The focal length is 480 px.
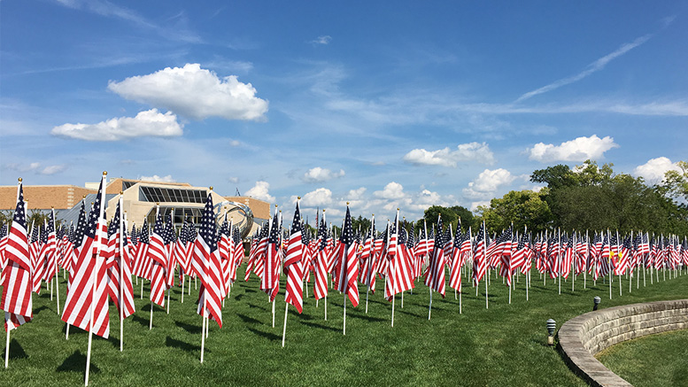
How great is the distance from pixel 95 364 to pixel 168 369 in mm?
1890

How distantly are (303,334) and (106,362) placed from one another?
6469 mm

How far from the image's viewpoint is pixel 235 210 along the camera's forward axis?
257ft

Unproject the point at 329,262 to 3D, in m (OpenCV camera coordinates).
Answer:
(-0.79, 3.85, 26.94)

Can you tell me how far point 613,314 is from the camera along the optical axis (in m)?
20.5

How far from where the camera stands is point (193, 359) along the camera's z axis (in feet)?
42.7

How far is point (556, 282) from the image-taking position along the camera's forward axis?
37.8 m

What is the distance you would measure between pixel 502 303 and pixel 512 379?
1421 centimetres

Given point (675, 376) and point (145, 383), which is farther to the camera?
point (675, 376)

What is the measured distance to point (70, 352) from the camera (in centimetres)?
1319

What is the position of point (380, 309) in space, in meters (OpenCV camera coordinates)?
(1.73, 5.51, 22.94)

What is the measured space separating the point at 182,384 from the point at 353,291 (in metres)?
7.31

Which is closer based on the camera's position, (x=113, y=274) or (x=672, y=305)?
(x=113, y=274)

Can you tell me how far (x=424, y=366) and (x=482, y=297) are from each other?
16014 mm

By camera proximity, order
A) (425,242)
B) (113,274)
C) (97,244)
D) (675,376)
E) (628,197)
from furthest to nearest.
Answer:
(628,197) → (425,242) → (675,376) → (113,274) → (97,244)

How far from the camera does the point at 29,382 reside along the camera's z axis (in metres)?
10.6

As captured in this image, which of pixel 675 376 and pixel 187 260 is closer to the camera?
pixel 675 376

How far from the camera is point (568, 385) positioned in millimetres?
11469

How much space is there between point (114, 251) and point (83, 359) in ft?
9.66

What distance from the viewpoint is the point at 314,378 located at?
38.6ft

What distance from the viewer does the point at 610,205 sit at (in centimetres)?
6084

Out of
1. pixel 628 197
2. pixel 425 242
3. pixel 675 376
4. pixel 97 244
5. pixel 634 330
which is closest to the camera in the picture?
pixel 97 244

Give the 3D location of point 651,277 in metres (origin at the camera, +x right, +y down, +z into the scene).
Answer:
(26.91, 7.37, 42.28)
